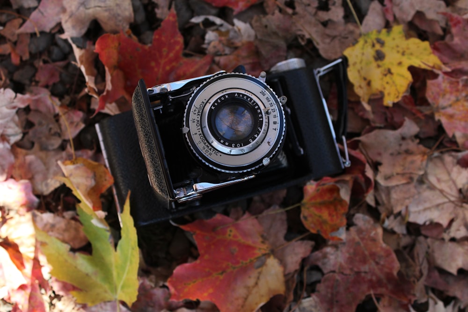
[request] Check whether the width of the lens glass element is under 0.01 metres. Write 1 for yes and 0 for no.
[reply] 0
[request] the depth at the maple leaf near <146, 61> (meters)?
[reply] Approximately 0.451 metres.
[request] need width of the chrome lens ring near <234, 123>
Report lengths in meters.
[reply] Approximately 0.055 metres.
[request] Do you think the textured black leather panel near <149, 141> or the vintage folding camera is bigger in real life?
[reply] The vintage folding camera.
